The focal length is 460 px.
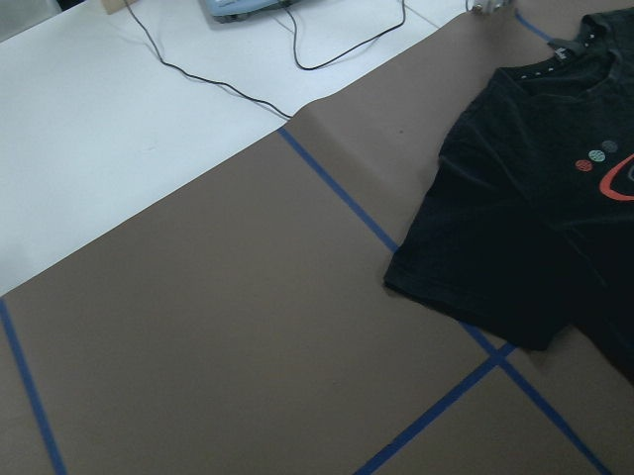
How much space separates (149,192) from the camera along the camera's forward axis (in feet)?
2.415

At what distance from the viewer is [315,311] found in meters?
0.504

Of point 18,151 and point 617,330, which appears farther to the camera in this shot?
point 18,151

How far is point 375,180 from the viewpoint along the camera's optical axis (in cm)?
58.0

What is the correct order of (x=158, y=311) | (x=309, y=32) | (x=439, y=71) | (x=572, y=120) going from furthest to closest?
(x=309, y=32), (x=439, y=71), (x=572, y=120), (x=158, y=311)

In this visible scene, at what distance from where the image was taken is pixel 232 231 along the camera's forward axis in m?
0.565

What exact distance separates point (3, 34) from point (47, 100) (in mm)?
258

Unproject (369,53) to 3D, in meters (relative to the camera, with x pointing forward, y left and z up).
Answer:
(0.849, -0.095, 0.344)

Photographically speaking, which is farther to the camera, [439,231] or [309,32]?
[309,32]

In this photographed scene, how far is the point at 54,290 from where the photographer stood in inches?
21.53

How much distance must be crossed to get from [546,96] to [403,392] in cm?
43.5

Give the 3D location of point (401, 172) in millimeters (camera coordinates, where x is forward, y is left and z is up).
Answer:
(582, -106, 85)

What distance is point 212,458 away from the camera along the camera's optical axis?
1.447 feet

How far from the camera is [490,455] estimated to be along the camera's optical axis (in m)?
0.419

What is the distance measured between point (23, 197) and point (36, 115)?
19.2cm

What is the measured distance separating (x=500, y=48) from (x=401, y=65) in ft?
0.479

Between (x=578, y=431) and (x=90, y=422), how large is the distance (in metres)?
0.473

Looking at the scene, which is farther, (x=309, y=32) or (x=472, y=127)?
(x=309, y=32)

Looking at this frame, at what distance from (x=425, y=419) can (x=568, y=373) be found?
0.482ft

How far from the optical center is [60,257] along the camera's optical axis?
0.690 metres

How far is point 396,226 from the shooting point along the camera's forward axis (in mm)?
546

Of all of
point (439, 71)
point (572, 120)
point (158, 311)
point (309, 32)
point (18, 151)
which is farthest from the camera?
point (309, 32)

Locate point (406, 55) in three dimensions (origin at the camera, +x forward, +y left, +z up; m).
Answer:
(0.682, -0.132, 0.273)
